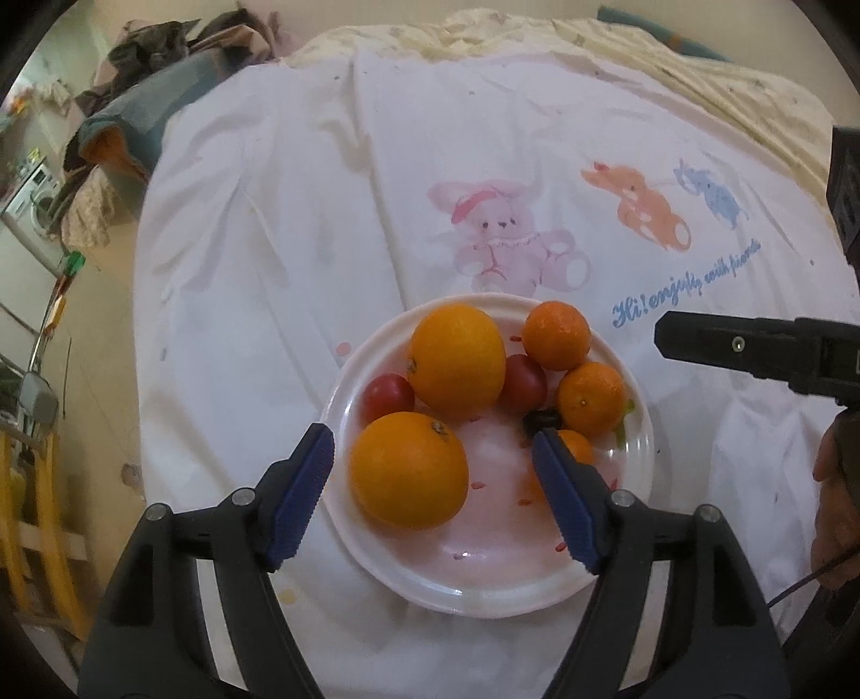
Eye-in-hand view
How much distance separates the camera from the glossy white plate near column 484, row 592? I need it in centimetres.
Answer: Approx. 13.5 centimetres
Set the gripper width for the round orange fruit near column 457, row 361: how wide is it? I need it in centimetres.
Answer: Approx. 5.3 centimetres
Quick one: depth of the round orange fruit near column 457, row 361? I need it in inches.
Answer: Approx. 6.6 inches
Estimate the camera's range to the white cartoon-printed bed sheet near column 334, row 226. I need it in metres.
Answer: Approx. 0.264 metres
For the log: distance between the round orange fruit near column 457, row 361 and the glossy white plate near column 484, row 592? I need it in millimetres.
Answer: Approx. 125 millimetres
